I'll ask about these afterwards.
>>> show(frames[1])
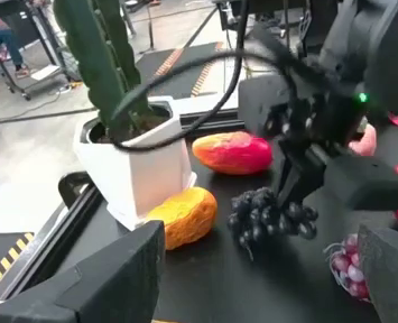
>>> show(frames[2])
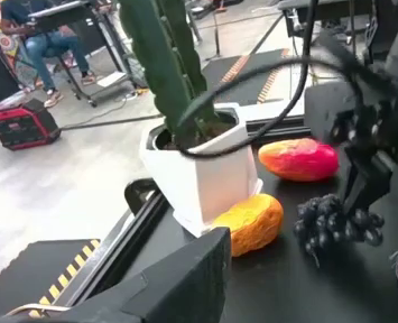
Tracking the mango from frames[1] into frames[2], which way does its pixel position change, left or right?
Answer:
right
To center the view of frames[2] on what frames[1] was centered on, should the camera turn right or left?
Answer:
right
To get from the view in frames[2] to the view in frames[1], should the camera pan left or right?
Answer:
right
